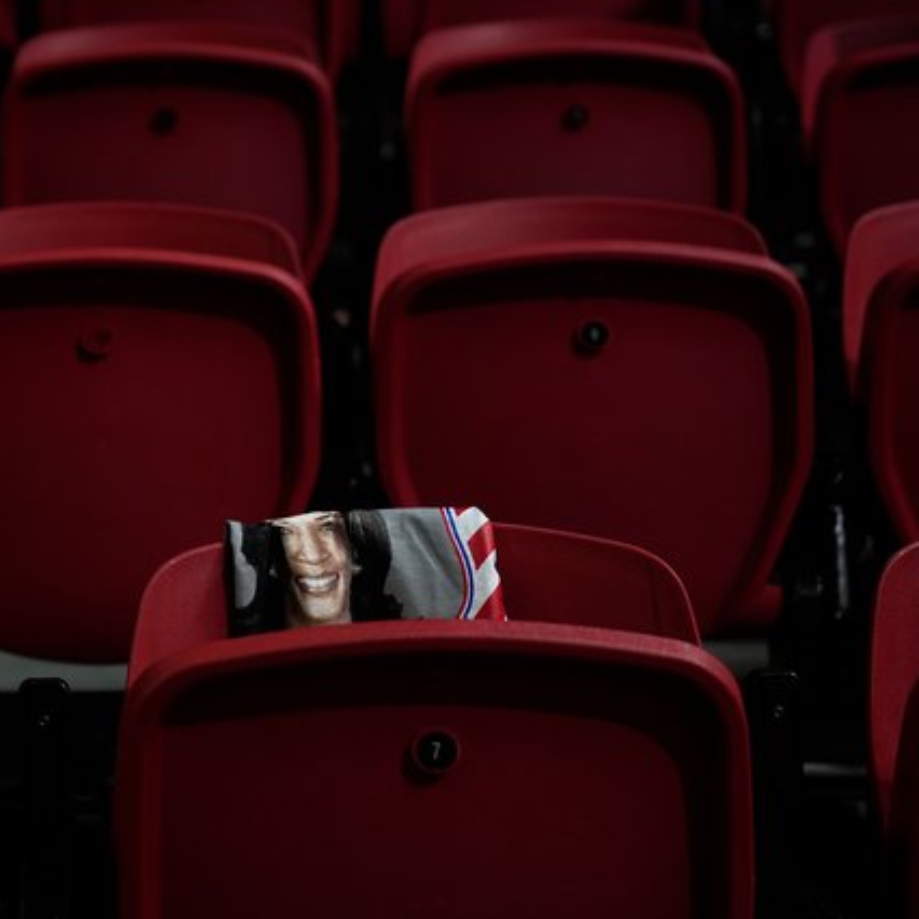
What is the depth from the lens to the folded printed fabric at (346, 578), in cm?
313.8
